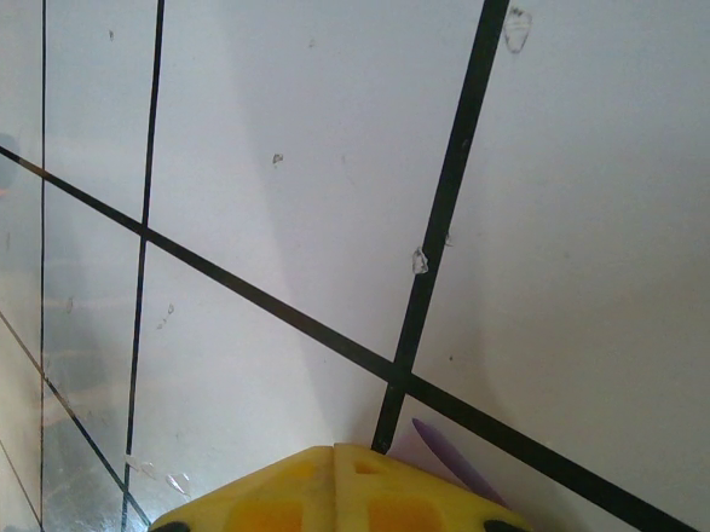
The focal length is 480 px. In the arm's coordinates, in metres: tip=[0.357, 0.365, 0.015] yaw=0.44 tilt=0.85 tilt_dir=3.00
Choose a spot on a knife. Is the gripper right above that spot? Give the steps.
Knife: pixel (459, 458)
Where the gripper would land: (347, 465)
Offset right in the picture ≈ 0.026 m
Offset up in the picture ≈ 0.008 m
Picture right, in the arm's axes = (cos(yaw), sin(yaw)) = (cos(0.44), sin(0.44)) = (0.905, 0.426)
Picture up, in the arm's axes = (-sin(yaw), cos(yaw)) = (-0.426, 0.905)
Move = offset right × picture right + offset up × picture up = 0.026 × (0.905, 0.426) + 0.008 × (-0.426, 0.905) = (0.020, 0.018) m
Target = tip + move = (0.357, 0.365) + (0.020, 0.018) = (0.377, 0.383) m
Length of the move = √(0.020² + 0.018²) = 0.027 m
Lined up (within 0.02 m)? 0.027 ≥ 0.02, so no
